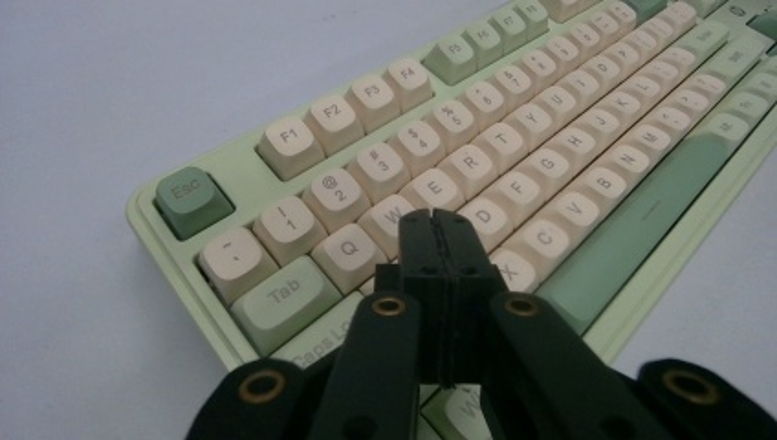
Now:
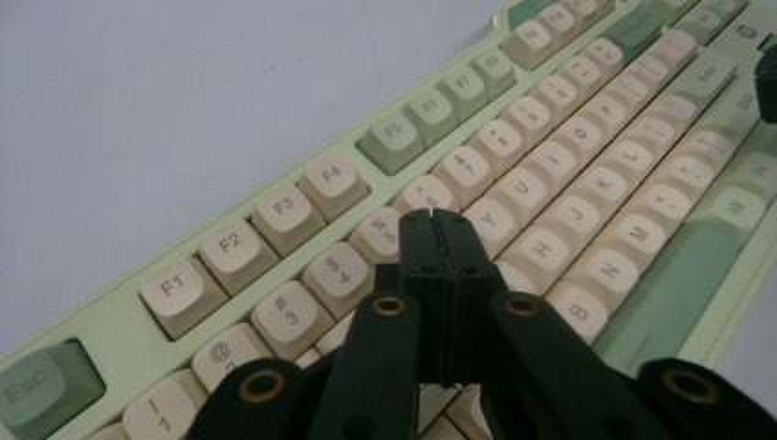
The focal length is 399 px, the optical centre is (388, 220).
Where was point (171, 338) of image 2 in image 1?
[282, 179]
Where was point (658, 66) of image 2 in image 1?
[665, 27]
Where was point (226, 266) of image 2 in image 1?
[329, 127]
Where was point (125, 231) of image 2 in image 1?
[214, 128]
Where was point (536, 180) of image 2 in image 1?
[568, 95]
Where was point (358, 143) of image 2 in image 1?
[423, 61]
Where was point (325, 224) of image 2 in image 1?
[399, 114]
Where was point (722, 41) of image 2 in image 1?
[717, 16]
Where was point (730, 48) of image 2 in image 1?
[723, 20]
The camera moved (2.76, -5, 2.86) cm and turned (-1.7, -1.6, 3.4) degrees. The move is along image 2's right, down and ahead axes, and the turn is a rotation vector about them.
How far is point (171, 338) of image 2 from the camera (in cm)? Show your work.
Match in image 1: (282, 179)
Lens distortion: small
Corrected for the turn = (282, 179) rotated by (1.7, 1.6, -3.4) degrees = (291, 173)
Parallax in y = 173 - 338 = -165 px
Pixels from centre = 173 - 220 = -47 px
Depth = (focal length * move down - pixels from centre * move ahead) / parallax = (399 * (-5) - (-47) * 2.86) / (-165) = (-1995 - (-134.42)) / (-165) = -1860.58 / (-165) = 11.3 cm
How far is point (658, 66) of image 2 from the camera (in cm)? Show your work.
Match in image 1: (665, 27)
Lens distortion: small
Corrected for the turn = (665, 27) rotated by (1.7, 1.6, -3.4) degrees = (674, -9)
Parallax in y = -9 - 66 = -75 px
Pixels from centre = -9 - 220 = -229 px
Depth = (focal length * move down - pixels from centre * move ahead) / parallax = (399 * (-5) - (-229) * 2.86) / (-75) = (-1995 - (-654.94)) / (-75) = -1340.06 / (-75) = 17.9 cm
